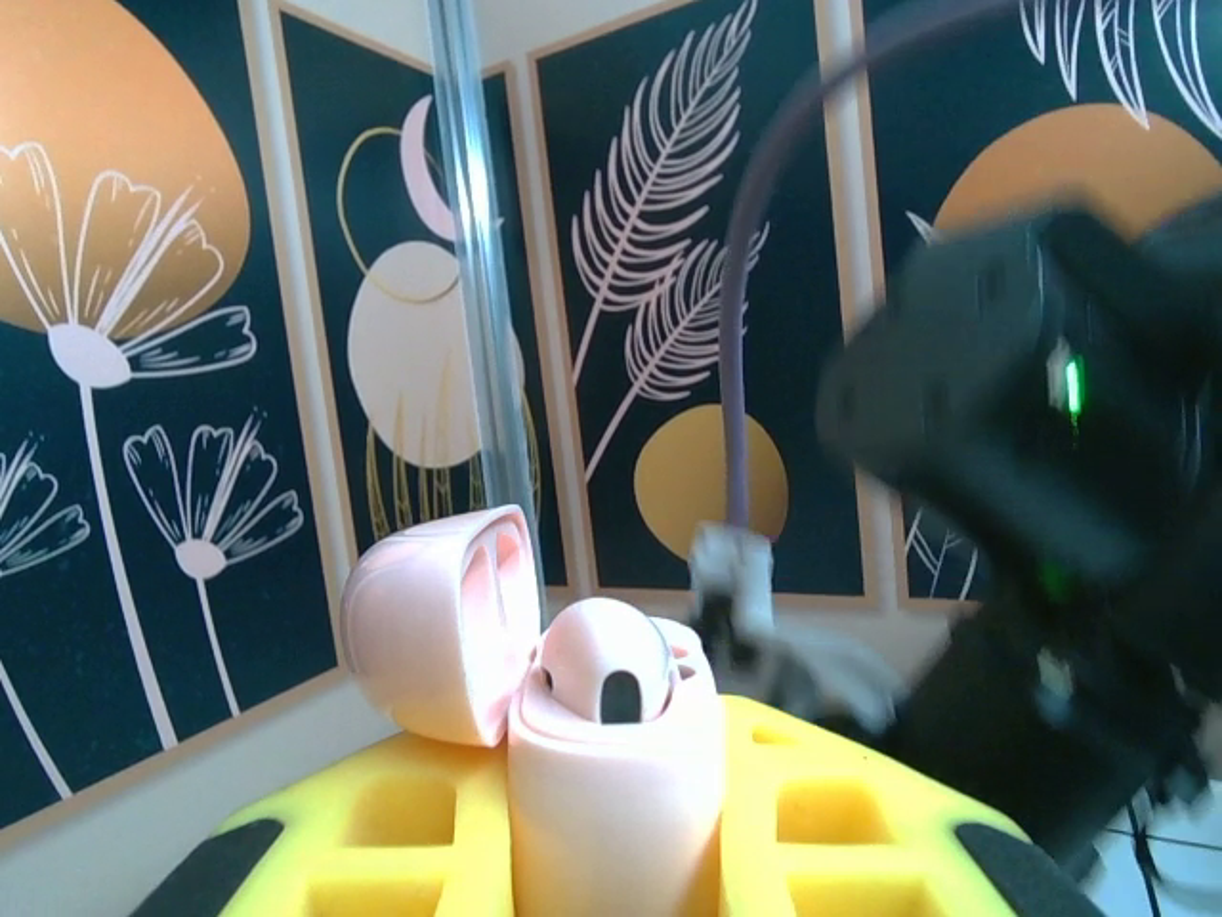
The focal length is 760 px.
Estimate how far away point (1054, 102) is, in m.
0.619
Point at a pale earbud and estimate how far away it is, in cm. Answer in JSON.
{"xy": [604, 658], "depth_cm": 6.8}
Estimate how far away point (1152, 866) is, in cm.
48.7
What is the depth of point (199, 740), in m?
0.590
